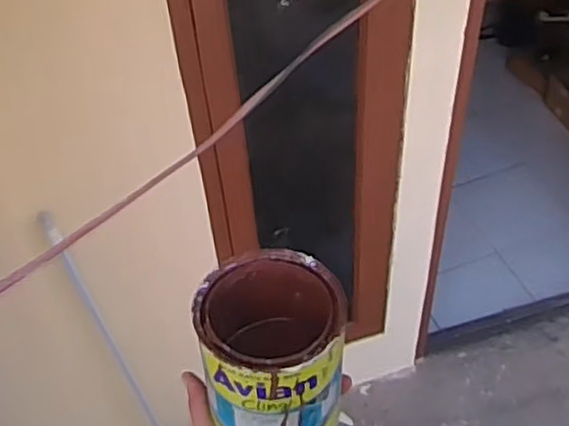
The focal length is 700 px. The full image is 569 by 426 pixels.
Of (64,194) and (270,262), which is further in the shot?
(64,194)

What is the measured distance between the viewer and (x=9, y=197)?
1.314 metres

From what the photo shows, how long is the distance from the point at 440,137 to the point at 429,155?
0.055 metres

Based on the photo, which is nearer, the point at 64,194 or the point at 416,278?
the point at 64,194

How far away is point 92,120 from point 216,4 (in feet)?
1.066

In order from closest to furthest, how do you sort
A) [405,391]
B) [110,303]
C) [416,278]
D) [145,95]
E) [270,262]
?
[270,262], [145,95], [110,303], [416,278], [405,391]

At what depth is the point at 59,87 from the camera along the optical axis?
4.061 feet

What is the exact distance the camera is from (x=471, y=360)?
8.014 feet

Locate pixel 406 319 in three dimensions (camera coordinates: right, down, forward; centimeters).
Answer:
(39.3, 34.6, 228.6)

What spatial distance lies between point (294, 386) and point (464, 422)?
2.049 meters

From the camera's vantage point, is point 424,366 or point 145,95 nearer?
point 145,95

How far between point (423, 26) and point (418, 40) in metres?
0.032

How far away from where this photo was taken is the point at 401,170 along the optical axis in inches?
67.45

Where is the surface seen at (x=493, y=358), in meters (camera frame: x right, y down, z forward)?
(0.719, 0.503, 2.455)

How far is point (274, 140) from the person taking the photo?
2.447 meters

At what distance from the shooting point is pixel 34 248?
1377mm

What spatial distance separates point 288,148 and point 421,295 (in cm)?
68.7

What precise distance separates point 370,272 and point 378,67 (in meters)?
0.691

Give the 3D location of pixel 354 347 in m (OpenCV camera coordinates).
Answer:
(0.236, 0.456, 2.380)

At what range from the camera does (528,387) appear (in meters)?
2.407

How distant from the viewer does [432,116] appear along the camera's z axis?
1616 millimetres

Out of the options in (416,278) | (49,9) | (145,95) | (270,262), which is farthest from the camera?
(416,278)

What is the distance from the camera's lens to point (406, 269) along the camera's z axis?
203.5 cm
